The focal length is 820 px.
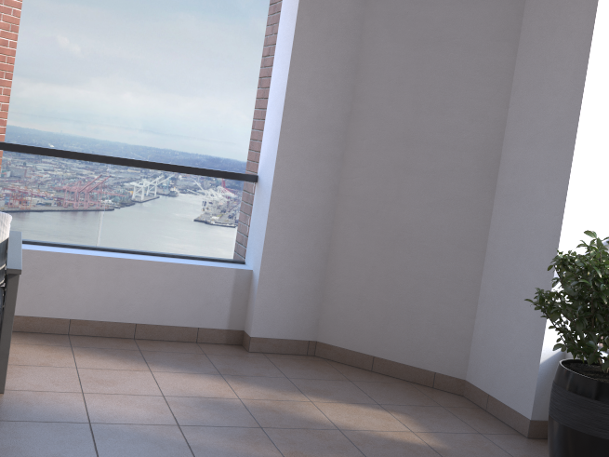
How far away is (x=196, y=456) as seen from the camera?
349cm

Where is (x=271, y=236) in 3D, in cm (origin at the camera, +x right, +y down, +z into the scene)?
(-21, 5, 521)

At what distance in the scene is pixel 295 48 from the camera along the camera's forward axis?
5.08 m

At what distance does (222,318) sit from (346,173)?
1225 millimetres

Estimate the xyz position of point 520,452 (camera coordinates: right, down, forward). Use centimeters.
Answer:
(106, 110, 418)

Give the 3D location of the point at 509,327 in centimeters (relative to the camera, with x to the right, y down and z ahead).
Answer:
(114, 54, 464)

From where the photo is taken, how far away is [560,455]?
145 inches

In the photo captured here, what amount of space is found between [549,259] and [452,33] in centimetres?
152

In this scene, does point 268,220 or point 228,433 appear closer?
point 228,433

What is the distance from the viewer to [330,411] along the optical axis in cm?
435

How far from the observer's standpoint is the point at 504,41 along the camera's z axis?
4840mm

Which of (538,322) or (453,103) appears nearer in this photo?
(538,322)

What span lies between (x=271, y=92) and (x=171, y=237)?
3.78 ft

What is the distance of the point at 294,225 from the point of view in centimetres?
525

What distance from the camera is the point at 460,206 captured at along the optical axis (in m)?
4.98

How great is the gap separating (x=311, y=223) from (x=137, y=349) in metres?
1.33

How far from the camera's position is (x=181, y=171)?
5281 mm

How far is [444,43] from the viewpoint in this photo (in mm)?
4991

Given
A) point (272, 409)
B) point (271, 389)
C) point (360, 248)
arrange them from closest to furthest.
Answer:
point (272, 409), point (271, 389), point (360, 248)

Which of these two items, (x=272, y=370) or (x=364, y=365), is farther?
(x=364, y=365)

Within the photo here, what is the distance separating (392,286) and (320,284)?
48 cm

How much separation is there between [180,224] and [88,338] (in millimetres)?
917

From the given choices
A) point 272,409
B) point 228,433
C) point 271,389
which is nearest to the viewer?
point 228,433
